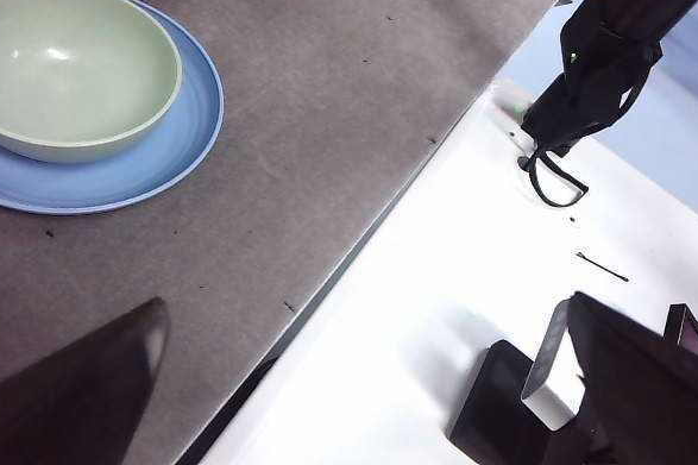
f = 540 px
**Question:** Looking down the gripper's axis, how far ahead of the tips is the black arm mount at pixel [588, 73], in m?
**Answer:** 0.369 meters forward.

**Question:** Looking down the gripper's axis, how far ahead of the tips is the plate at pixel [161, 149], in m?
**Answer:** 0.273 meters forward.

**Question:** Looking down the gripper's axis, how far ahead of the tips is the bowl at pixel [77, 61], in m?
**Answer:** 0.307 meters forward.

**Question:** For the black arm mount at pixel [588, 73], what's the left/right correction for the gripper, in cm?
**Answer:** Around 18.8 centimeters to the right.

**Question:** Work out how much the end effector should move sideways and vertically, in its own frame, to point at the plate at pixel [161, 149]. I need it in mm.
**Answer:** The gripper should go 154 millimeters to the left and 46 millimeters down.

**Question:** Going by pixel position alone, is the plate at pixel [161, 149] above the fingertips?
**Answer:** Yes.

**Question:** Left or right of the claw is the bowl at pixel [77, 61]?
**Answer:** Going by the photo, left.

